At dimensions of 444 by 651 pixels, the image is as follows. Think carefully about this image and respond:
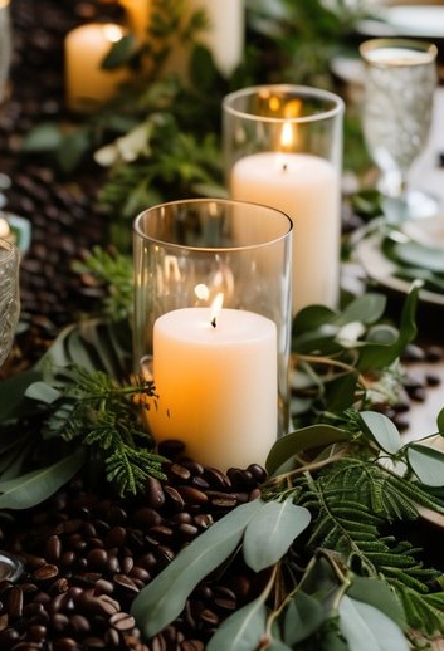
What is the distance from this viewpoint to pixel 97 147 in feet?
5.92

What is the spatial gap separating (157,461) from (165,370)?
68mm

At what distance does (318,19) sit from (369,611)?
1169 mm

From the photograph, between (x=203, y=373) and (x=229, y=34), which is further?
(x=229, y=34)

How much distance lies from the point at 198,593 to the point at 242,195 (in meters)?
0.49

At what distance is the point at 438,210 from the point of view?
172 centimetres

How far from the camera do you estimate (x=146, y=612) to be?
40.3 inches

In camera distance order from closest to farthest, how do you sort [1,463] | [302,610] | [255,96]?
[302,610], [1,463], [255,96]

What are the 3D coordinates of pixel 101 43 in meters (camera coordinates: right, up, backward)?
(-0.13, 0.31, -1.90)

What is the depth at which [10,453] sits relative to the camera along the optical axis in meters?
1.21

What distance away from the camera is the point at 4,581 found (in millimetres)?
1112

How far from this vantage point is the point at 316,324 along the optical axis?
1344 millimetres

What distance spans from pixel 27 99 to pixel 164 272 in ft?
2.79

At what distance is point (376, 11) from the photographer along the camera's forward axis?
219 centimetres

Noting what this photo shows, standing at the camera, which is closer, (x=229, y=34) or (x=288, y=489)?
(x=288, y=489)

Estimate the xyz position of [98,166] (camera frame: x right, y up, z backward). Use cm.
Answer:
(-13, 16, -180)

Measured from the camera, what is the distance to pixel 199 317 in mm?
1193

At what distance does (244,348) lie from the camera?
1.16 metres

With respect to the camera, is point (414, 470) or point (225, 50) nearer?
point (414, 470)

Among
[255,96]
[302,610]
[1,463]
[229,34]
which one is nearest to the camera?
[302,610]

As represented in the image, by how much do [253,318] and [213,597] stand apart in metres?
0.22

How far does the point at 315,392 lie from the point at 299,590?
0.29 meters

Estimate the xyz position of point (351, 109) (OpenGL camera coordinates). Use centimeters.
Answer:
(14, 23, -188)
